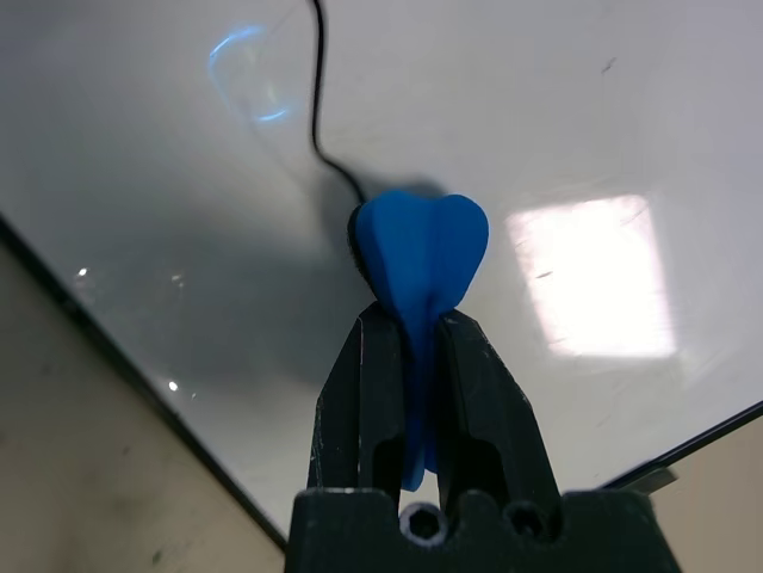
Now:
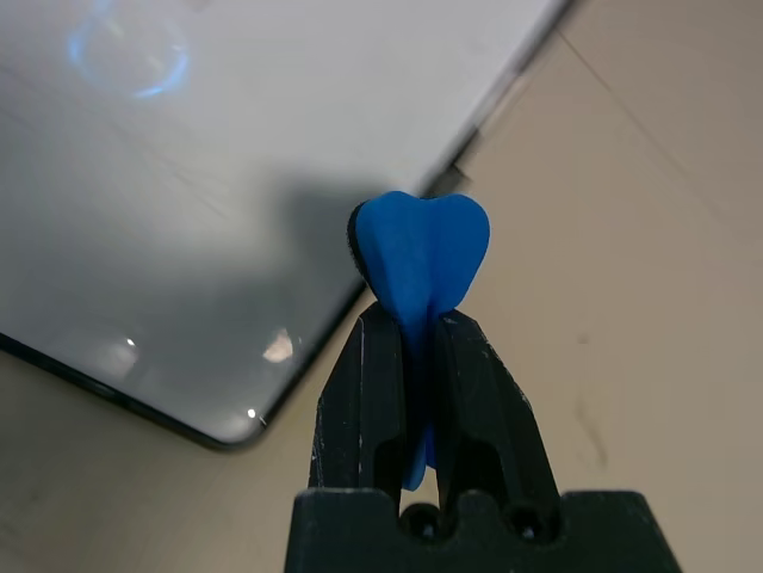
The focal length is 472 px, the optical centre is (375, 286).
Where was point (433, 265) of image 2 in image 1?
moved
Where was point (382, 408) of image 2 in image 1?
on the gripper
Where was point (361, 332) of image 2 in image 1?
on the gripper
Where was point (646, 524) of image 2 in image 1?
on the gripper
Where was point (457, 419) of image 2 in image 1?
on the gripper
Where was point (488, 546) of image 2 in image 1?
on the gripper
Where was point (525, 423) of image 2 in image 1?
on the gripper
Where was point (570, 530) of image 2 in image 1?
on the gripper
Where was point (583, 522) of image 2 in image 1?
on the gripper
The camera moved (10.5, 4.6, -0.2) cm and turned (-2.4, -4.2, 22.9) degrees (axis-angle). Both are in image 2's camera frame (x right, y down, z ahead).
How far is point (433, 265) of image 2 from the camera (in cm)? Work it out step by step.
Same point in image 1: it moved, so can't triangulate
Estimated depth ≈ 11.1 cm
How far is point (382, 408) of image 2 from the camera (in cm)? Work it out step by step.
Same point in image 1: it moves with the camera, so can't triangulate
Estimated depth ≈ 8.2 cm
